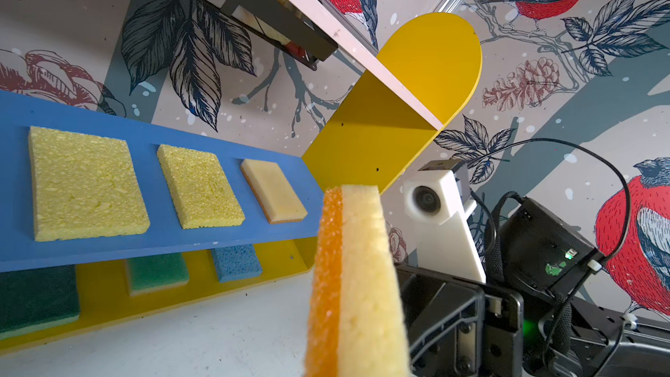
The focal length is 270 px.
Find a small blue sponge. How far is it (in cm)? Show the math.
Location: (236, 263)
Endpoints: (215, 266), (258, 259)
Apparent span = sqrt((258 - 215)^2 + (266 - 259)^2) = 44 px
Physical span: about 7.5 cm
Depth = focal length * physical span / apparent span = 270 * 7.5 / 44 = 46.0 cm
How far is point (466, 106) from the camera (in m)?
0.75
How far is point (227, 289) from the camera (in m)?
0.44
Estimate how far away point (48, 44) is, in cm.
39.9
